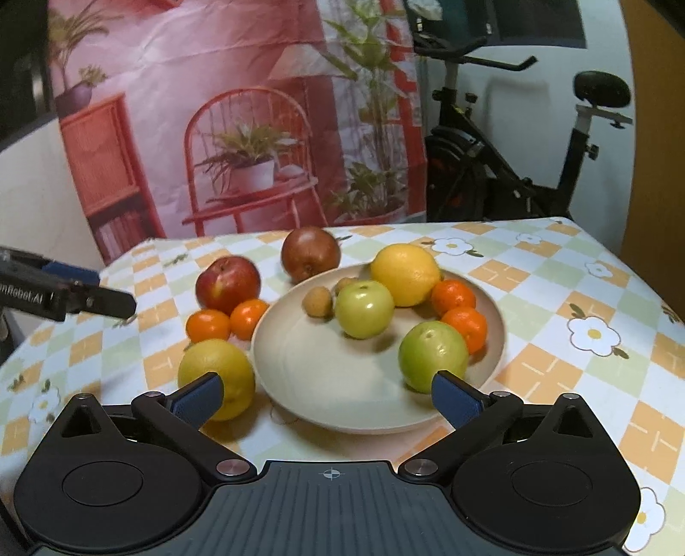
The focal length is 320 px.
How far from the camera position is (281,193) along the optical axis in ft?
3.198

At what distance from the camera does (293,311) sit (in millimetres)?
291

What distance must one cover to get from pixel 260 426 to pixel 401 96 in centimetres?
122.6

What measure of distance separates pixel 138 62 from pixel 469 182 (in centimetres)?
123.3

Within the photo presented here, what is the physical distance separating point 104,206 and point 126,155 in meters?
0.153

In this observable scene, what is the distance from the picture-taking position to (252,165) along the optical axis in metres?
0.890

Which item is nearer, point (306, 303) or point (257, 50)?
point (306, 303)

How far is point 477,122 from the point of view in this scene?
1.243m

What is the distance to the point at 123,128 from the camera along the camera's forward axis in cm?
63.9

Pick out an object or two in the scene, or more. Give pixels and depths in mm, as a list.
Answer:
- yellow citrus (404, 274): 257 mm
- beige plate (326, 385): 223 mm
- checked cloth (534, 300): 265 mm

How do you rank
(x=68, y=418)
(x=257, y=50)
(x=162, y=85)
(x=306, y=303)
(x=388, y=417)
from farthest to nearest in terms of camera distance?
(x=257, y=50) → (x=162, y=85) → (x=306, y=303) → (x=388, y=417) → (x=68, y=418)

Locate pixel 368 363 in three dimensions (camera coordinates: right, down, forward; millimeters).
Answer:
(30, 48, 234)

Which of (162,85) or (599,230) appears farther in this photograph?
(599,230)

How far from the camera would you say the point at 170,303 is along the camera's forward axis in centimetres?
37.5

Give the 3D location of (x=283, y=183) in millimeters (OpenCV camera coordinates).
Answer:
(-142, -370, 966)

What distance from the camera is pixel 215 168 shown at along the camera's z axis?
83.7 cm

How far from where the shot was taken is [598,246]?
335 millimetres

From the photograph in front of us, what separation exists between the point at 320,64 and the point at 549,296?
3.209 feet
